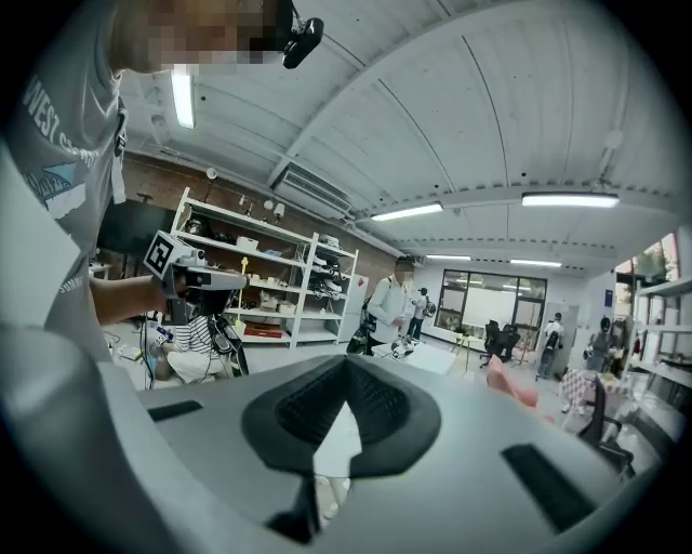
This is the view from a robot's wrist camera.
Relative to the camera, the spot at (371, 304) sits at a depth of 1.50 m.
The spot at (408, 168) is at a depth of 1.77 m.
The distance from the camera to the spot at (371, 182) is 2.24 m.
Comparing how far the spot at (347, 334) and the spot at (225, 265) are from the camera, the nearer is the spot at (225, 265).
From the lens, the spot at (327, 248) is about 2.75 m away.
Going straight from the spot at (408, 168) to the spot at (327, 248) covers 1.72 m.
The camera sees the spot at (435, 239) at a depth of 3.84 m.
